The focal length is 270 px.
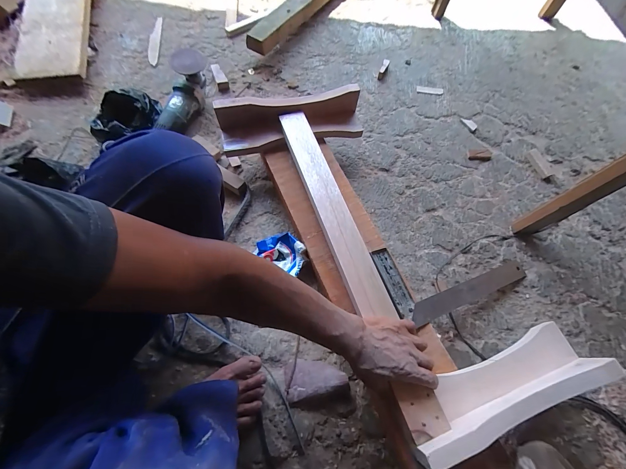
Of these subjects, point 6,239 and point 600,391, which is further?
point 600,391

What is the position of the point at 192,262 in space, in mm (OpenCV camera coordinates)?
(-112, 26, 253)

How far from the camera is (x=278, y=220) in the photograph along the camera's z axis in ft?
2.108

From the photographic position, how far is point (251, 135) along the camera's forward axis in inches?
24.60

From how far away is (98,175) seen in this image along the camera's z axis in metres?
0.259

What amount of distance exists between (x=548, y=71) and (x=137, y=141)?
4.016 ft

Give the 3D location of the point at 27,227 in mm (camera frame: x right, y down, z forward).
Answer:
(-175, -4, 167)

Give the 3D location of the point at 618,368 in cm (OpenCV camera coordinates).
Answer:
(45.2, 19.8, 40.3)

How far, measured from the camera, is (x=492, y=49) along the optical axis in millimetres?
930

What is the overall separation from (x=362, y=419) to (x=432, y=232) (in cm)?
42.2

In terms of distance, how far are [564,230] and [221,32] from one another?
118.0 cm

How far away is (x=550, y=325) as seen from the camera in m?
0.487

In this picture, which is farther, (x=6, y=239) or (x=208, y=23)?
(x=208, y=23)

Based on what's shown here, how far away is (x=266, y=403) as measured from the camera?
1.615ft

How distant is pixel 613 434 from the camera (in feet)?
1.628

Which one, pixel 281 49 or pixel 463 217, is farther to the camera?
pixel 281 49

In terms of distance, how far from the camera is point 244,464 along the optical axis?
45.7cm

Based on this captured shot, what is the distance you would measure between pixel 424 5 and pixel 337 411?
1390 mm

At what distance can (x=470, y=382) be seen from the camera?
450mm

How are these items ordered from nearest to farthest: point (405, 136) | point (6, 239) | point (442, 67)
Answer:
1. point (6, 239)
2. point (405, 136)
3. point (442, 67)

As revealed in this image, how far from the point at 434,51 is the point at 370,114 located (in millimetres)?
373

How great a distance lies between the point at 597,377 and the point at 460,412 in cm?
19.9

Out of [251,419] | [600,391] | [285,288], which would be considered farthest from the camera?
[600,391]
